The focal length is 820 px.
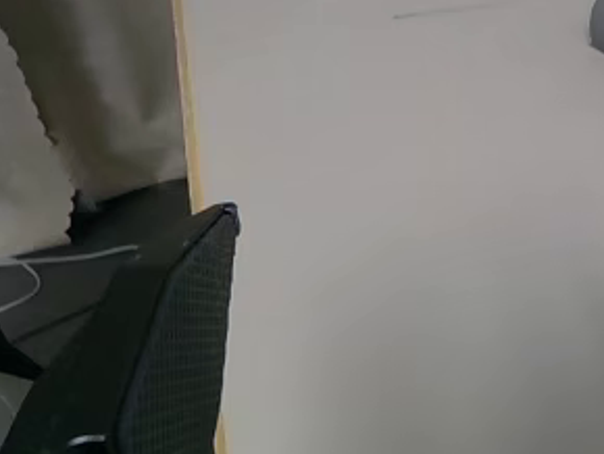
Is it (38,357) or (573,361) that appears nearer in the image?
(573,361)

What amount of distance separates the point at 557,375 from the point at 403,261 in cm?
6.3

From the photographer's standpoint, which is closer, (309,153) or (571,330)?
(571,330)

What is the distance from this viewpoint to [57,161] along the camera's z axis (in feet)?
4.31

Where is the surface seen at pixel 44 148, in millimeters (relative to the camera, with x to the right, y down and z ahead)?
(-383, -119, 1284)

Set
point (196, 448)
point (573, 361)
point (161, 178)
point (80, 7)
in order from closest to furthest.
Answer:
1. point (196, 448)
2. point (573, 361)
3. point (80, 7)
4. point (161, 178)

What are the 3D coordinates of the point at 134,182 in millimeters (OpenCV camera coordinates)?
(-274, -76, 1409)

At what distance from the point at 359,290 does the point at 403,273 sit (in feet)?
0.05

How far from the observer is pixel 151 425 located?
0.09 metres

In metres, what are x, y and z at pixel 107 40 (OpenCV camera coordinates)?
(-0.280, -0.272, 1.221)

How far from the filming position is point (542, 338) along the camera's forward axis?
0.781 ft

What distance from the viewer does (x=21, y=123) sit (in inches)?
49.16

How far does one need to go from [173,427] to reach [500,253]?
0.18m

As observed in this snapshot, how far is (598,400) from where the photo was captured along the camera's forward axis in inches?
8.73

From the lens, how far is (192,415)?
0.11 metres

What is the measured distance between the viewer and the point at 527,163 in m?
0.28

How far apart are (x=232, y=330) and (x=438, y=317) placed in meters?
0.07

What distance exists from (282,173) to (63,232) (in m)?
1.11

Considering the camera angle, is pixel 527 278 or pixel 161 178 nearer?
pixel 527 278

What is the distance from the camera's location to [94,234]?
53.64 inches

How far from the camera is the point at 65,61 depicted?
1235 mm

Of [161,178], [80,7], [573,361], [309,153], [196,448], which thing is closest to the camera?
[196,448]
